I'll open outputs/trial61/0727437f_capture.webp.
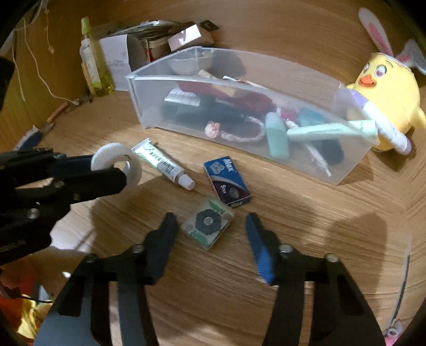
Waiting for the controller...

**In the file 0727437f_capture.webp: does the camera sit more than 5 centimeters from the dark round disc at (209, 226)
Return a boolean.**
true

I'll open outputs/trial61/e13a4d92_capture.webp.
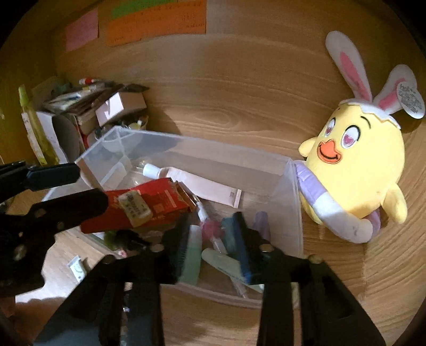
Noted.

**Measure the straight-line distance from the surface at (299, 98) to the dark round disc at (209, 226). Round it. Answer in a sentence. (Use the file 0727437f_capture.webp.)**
The real-world distance between the surface at (299, 98) and the dark round disc at (209, 226) is approximately 25 centimeters.

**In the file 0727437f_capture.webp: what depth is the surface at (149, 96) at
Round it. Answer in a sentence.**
In camera coordinates, the surface at (149, 96) has a depth of 16 centimeters.

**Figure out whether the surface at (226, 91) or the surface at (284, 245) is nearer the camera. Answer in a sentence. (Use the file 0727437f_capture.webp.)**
Comparing how far the surface at (284, 245) and the surface at (226, 91) are from the camera, the nearer is the surface at (284, 245).

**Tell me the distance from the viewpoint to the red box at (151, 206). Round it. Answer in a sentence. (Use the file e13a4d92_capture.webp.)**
The red box at (151, 206) has a depth from the camera of 17 centimeters.

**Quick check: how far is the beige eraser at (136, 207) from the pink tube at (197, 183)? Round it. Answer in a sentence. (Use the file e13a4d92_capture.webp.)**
Taking depth into account, the beige eraser at (136, 207) and the pink tube at (197, 183) are 10 centimeters apart.

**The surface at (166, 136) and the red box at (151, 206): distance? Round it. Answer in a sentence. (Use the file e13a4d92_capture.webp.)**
The red box at (151, 206) lies at a distance from the surface at (166, 136) of about 9 centimeters.

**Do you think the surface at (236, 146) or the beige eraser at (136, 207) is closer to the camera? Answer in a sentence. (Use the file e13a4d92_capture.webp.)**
Checking the surface at (236, 146) against the beige eraser at (136, 207), the one with less depth is the beige eraser at (136, 207).

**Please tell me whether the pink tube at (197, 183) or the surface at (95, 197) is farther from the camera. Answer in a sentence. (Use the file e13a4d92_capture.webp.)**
Between the pink tube at (197, 183) and the surface at (95, 197), the object deeper in the scene is the pink tube at (197, 183).

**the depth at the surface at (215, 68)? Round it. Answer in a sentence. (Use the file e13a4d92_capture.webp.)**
The camera is separated from the surface at (215, 68) by 22 centimeters.

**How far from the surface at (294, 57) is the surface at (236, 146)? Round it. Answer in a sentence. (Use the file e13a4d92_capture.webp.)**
distance from the surface at (236, 146) to the surface at (294, 57) is roughly 17 centimeters

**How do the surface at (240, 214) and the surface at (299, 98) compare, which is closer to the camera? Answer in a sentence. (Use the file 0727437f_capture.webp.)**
When the surface at (240, 214) and the surface at (299, 98) are compared by distance to the camera, the closer is the surface at (240, 214).

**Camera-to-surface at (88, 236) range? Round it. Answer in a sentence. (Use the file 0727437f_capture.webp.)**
The estimated depth of the surface at (88, 236) from the camera is 12 centimeters.

